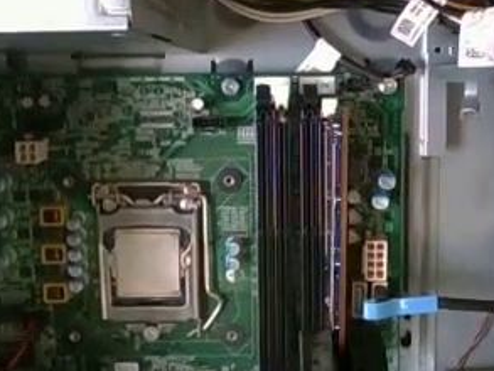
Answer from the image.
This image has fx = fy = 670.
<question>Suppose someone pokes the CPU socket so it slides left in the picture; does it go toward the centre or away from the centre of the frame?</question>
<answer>away from the centre</answer>
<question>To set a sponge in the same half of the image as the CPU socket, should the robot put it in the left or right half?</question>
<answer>left</answer>
